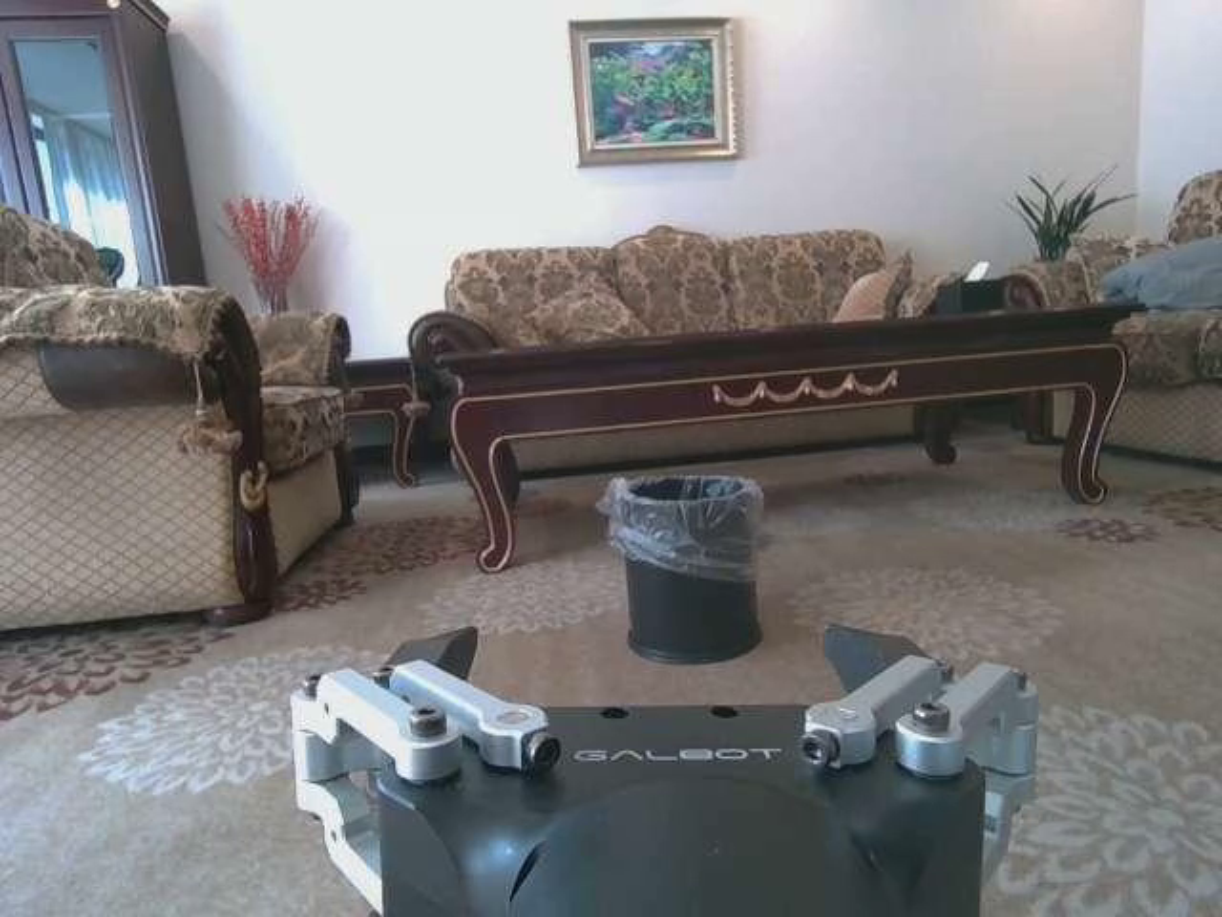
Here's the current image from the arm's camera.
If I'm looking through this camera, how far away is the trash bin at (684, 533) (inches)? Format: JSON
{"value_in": 44.8}
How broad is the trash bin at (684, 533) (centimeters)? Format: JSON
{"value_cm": 19.9}
